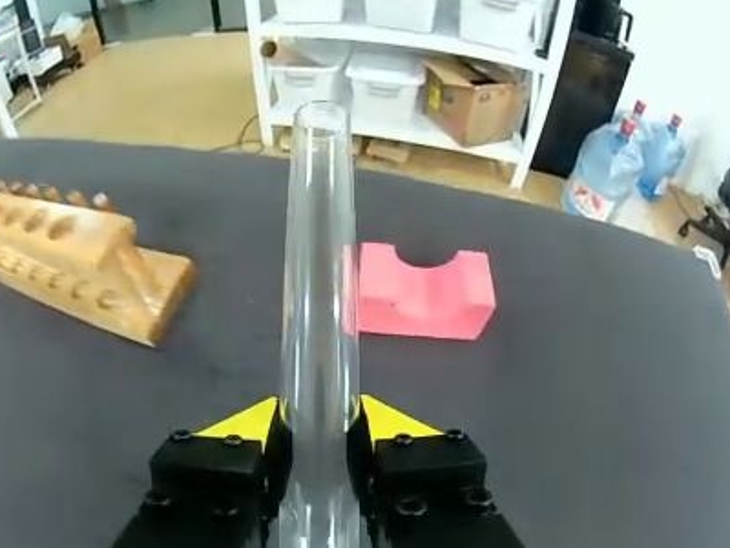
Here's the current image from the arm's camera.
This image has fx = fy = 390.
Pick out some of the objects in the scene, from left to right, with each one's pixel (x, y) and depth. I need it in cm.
cardboard box: [90, 44]; 282.7 cm
white plastic bin: [296, 86]; 147.8 cm
white plastic bin: [385, 86]; 135.1 cm
white storage shelf: [420, 130]; 147.4 cm
white storage shelf: [444, 39]; 113.0 cm
pink foam block: [453, 300]; 22.2 cm
cardboard box: [477, 105]; 126.3 cm
large water bottle: [608, 167]; 111.6 cm

